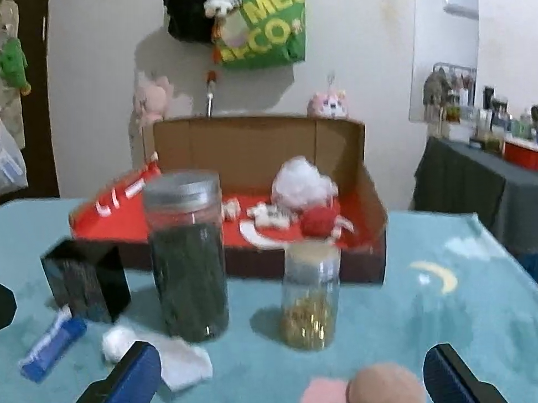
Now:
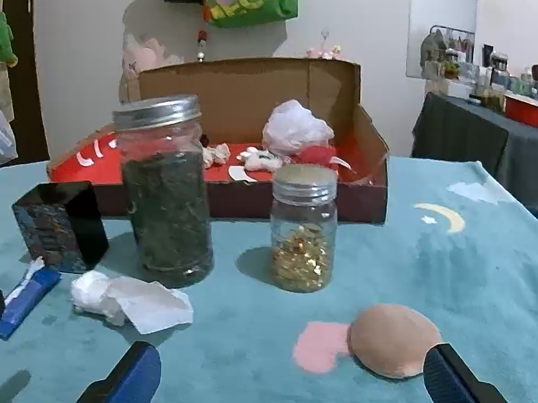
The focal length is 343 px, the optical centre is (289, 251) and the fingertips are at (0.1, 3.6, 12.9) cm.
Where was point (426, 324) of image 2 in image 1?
[413, 382]
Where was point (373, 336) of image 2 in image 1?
[368, 393]
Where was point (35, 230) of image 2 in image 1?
[63, 282]
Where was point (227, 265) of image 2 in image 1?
[241, 324]
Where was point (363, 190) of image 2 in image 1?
[364, 256]
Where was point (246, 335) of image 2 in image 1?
[258, 389]
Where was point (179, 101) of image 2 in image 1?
[203, 182]
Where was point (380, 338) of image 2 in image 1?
[373, 394]
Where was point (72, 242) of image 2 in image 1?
[98, 296]
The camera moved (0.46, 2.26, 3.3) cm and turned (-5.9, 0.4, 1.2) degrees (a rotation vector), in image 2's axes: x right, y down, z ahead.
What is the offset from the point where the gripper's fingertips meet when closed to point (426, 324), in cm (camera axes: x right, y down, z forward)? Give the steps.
Match in image 1: (413, 382)
Lens distortion: too large to triangulate
Depth by eye ≈ 18.8 cm
Right of the camera ≈ 8.1 cm
Down from the camera ≈ 4.3 cm
Offset = (right, down, depth) - fingertips = (8.1, 4.3, 18.8) - (0.1, 3.6, 12.9) = (8.0, 0.7, 5.9) cm
Between the fingers? no
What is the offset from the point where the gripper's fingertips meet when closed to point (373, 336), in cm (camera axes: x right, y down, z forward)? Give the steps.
Match in image 1: (368, 393)
Lens distortion: too large to triangulate
Depth by eye ≈ 18.2 cm
Right of the camera ≈ 4.7 cm
Down from the camera ≈ 4.8 cm
Offset = (right, down, depth) - fingertips = (4.7, 4.8, 18.2) - (0.1, 3.6, 12.9) = (4.6, 1.2, 5.3) cm
Between the fingers? no
